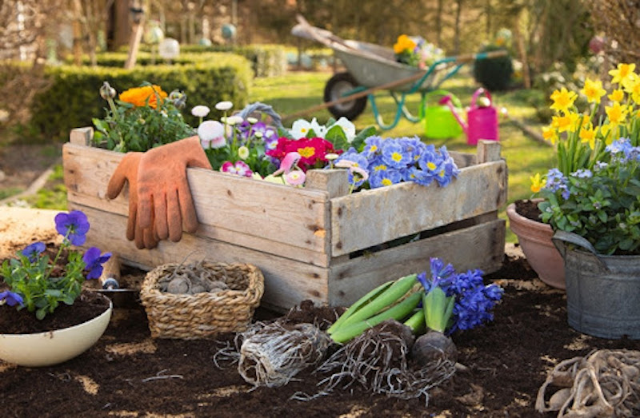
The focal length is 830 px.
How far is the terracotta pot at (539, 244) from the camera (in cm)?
338.1
